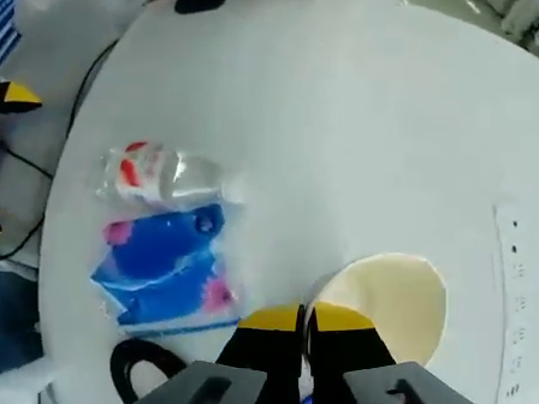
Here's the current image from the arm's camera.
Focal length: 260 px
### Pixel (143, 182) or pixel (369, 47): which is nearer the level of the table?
Pixel (369, 47)

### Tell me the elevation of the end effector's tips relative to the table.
8.3 centimetres

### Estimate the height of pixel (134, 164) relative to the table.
5.6 centimetres

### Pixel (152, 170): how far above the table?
5.6 centimetres

